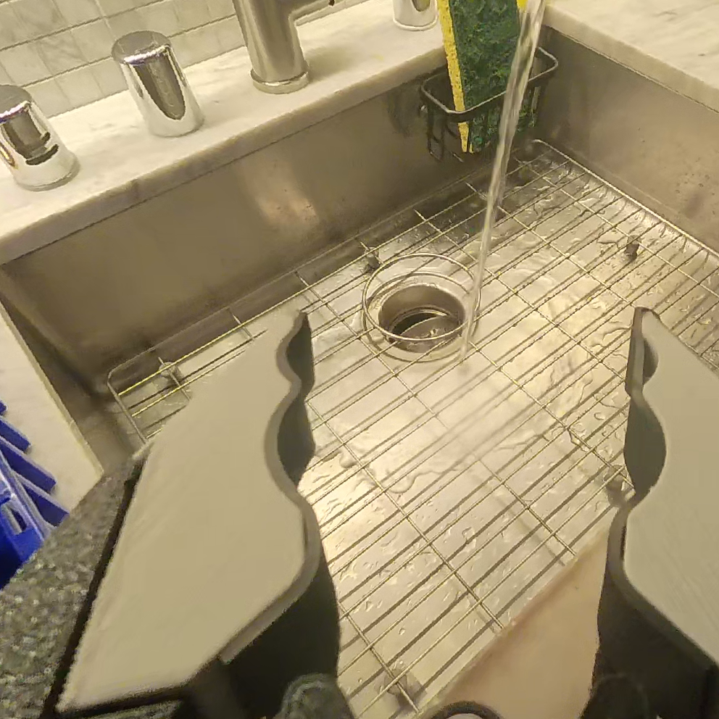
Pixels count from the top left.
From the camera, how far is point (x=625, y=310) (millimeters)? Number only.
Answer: 563
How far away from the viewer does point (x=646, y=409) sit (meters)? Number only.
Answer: 0.094
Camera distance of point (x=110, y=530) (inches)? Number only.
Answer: 3.4
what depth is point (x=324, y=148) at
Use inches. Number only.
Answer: 22.6
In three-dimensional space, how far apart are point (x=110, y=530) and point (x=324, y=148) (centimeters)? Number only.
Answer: 53.6
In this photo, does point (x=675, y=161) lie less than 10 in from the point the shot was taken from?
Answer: no
